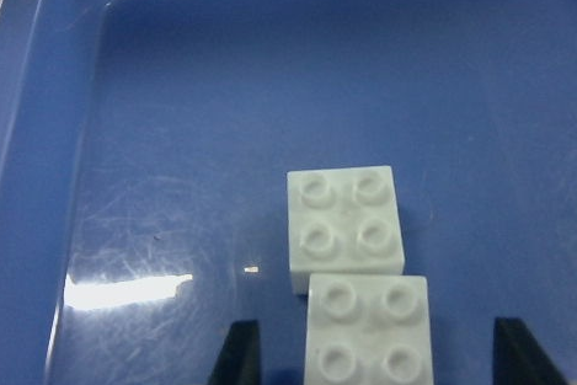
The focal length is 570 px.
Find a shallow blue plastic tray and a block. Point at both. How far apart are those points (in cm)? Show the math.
Shallow blue plastic tray: pixel (509, 42), depth ≈ 23.2 cm
Block: pixel (368, 363), depth ≈ 14.2 cm
Gap in the image plane ≈ 11.4 cm
Depth gap = 23.2 - 14.2 = 9.0 cm
Straight-line distance = √(gap in the image plane² + depth gap²) = √(11.4² + 9.0²) = 14.5 cm
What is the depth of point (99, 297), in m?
0.170
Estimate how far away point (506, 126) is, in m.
0.208
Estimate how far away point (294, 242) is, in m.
0.161
